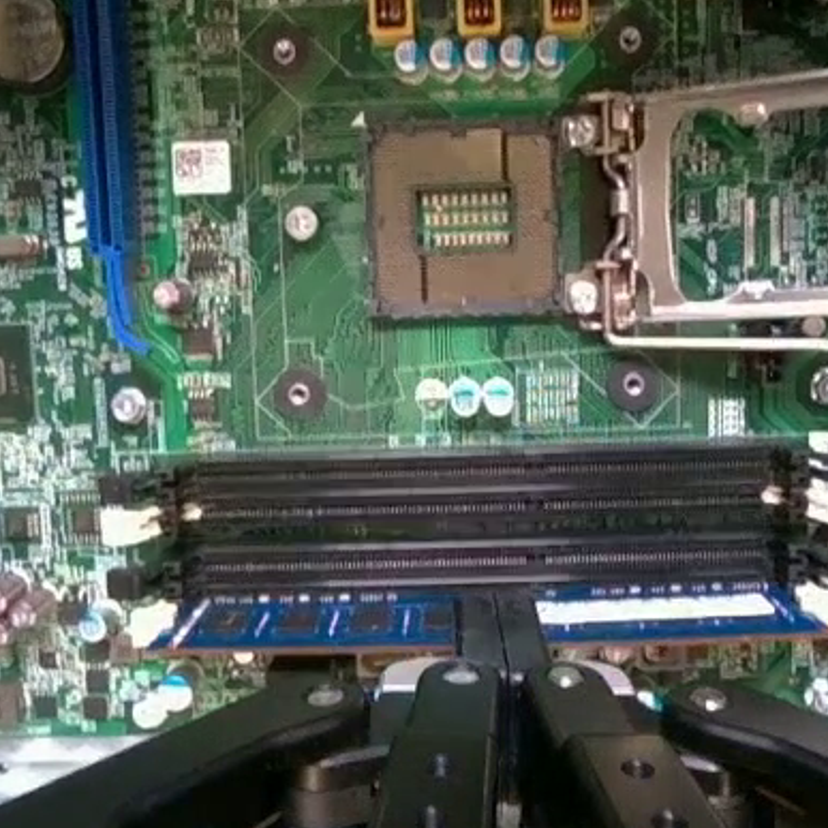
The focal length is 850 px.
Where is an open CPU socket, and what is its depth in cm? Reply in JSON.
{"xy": [467, 217], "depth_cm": 18.5}
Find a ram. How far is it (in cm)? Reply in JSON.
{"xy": [307, 621], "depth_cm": 17.7}
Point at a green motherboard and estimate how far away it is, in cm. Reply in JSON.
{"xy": [281, 324], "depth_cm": 18.9}
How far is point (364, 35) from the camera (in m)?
0.182
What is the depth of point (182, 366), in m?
0.190
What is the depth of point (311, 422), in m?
0.191
